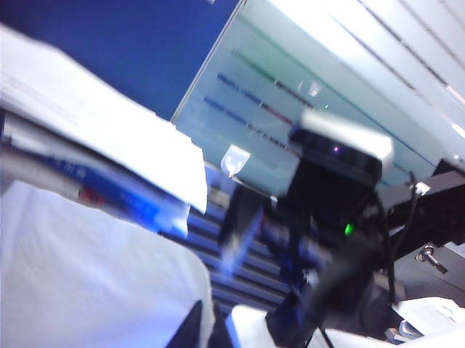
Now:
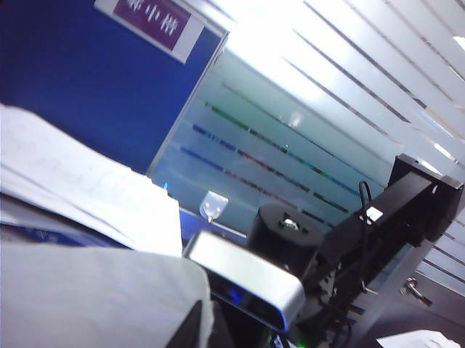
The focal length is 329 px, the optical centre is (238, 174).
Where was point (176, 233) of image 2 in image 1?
[201, 179]
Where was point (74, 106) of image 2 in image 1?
[99, 45]
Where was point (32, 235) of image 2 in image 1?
[61, 169]
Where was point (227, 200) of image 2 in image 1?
[248, 155]
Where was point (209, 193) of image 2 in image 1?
[231, 146]
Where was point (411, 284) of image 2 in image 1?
[428, 251]
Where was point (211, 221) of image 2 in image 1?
[231, 176]
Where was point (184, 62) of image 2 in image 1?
[212, 2]
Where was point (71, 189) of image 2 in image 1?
[98, 125]
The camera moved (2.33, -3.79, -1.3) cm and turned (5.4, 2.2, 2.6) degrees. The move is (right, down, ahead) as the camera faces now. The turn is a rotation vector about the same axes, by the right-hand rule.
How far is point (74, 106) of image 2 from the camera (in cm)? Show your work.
Match in image 1: (99, 45)
Lens distortion: small
Corrected for the turn = (99, 45) rotated by (-5.4, -2.2, -2.6) degrees = (83, 84)
Disparity in y = 84 − 106 = -22 px
Pixels from centre = 84 − 174 = -90 px
Depth = (focal length × move down − pixels from centre × move ahead) / disparity = (329 × (-3.79) − (-90) × (-1.3)) / (-22) = (-1246.91 − 117) / (-22) = -1363.91 / (-22) = 62.0 cm
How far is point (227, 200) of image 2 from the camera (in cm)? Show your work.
Match in image 1: (248, 155)
Lens distortion: small
Corrected for the turn = (248, 155) rotated by (-5.4, -2.2, -2.6) degrees = (235, 186)
Disparity in y = 186 − 200 = -14 px
Pixels from centre = 186 − 174 = 12 px
Depth = (focal length × move down − pixels from centre × move ahead) / disparity = (329 × (-3.79) − 12 × (-1.3)) / (-14) = (-1246.91 − (-15.6)) / (-14) = -1231.31 / (-14) = 88.0 cm
